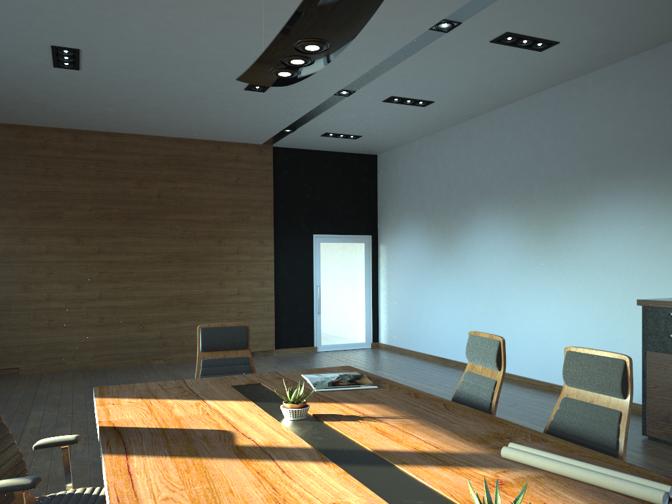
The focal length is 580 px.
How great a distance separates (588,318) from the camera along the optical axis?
6623mm

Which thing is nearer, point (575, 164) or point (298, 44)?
point (298, 44)

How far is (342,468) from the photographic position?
84.4 inches

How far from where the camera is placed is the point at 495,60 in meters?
6.13

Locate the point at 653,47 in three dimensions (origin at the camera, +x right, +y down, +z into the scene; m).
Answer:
(3.18, -2.31, 5.82)

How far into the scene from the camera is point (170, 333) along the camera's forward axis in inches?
376

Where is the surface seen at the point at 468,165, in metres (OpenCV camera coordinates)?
(1.96, -1.67, 8.59)

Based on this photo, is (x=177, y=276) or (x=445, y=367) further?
(x=177, y=276)

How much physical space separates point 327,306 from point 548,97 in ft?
17.6

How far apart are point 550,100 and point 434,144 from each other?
8.29 ft

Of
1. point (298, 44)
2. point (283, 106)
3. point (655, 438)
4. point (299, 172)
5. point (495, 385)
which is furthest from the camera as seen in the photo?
point (299, 172)

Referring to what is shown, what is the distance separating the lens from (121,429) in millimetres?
2680

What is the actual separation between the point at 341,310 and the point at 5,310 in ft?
18.1

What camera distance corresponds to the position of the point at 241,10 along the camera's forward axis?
16.1 feet

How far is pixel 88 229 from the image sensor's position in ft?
29.6

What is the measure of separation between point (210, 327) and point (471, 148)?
5557 mm

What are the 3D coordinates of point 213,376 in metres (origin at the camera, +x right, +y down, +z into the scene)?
(-0.91, 0.72, 4.32)

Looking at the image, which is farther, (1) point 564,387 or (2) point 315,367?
(2) point 315,367

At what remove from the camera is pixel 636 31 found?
5420 mm

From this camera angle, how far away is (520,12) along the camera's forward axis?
498cm

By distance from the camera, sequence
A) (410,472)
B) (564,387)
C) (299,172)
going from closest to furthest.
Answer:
(410,472) → (564,387) → (299,172)

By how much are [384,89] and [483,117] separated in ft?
6.23

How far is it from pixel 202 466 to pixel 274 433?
480 millimetres
